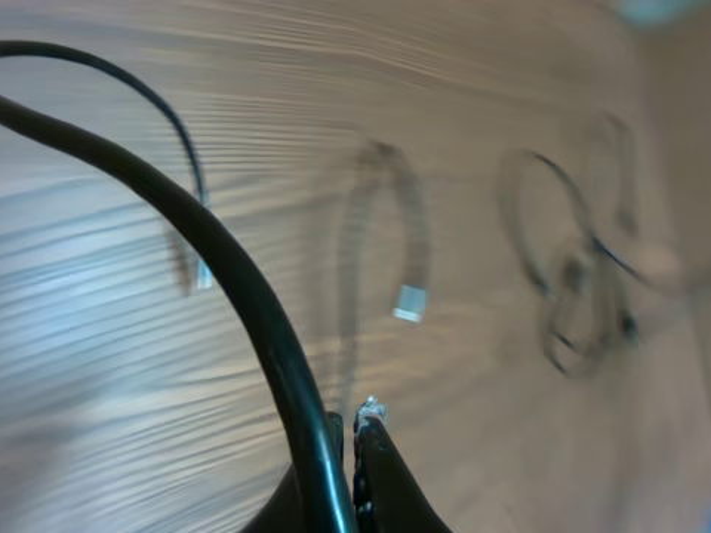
<question>Can you tell how far point (594, 205) is from the camera in centimeters?</question>
<answer>59.3 cm</answer>
<question>What's the depth of point (659, 24) in this frame in centimeters?</question>
<answer>73.9 cm</answer>
<question>Checking: how far is point (489, 287) from my camera right now in centimeters?</question>
<answer>45.0 cm</answer>
